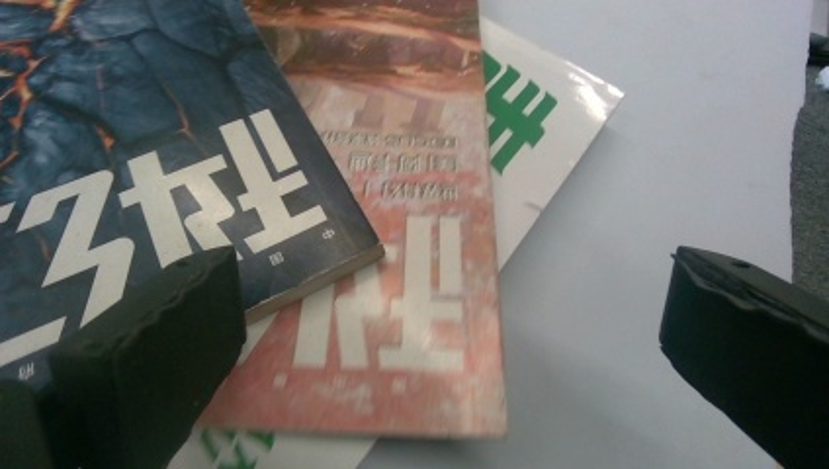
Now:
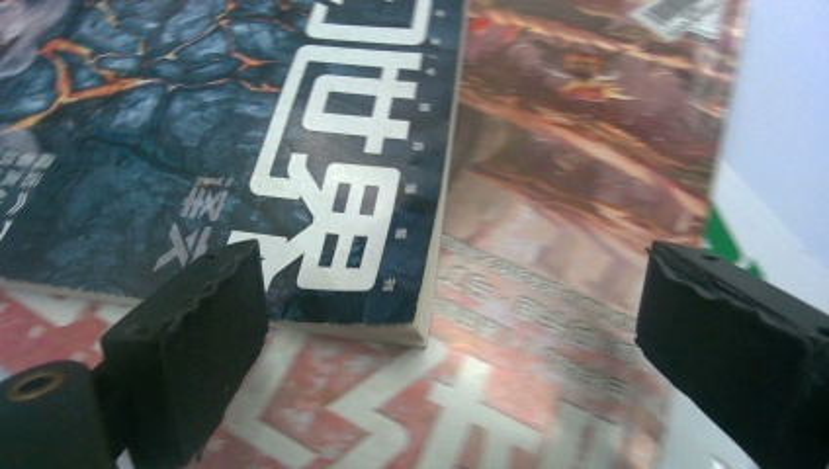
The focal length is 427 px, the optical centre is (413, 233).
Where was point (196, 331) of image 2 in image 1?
on the gripper
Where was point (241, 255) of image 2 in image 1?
on the gripper
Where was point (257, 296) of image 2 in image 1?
on the gripper
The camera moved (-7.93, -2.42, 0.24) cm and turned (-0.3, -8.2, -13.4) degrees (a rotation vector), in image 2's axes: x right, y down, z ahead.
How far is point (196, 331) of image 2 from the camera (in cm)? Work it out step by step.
In image 1: it moves with the camera, so can't triangulate
Estimated depth ≈ 6.4 cm
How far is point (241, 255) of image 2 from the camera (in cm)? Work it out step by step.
In image 1: it moves with the camera, so can't triangulate
Estimated depth ≈ 7.8 cm
